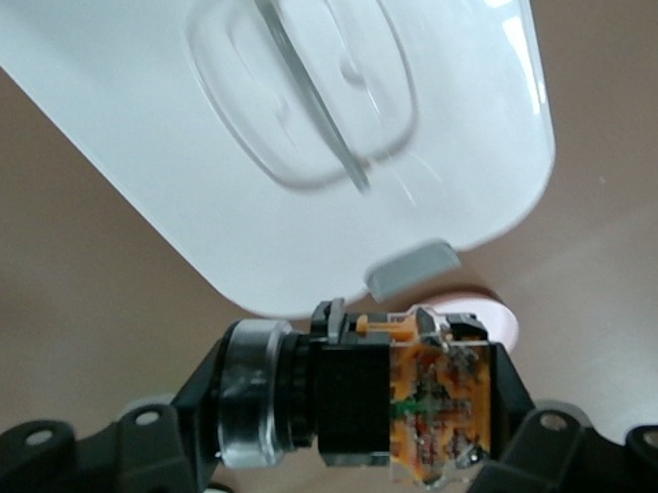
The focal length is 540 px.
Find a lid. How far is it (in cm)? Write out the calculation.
Pixel: (277, 35)
Opposite edges: (14, 78), (541, 78)
Size in the image = 541 - 14 = 527 px
Real size: about 26.1 cm
Distance = focal length * real size / size in the image = 540 * 26.1 / 527 = 26.7 cm
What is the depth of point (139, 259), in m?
0.494
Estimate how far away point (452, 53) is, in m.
0.274
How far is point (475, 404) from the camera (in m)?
0.124
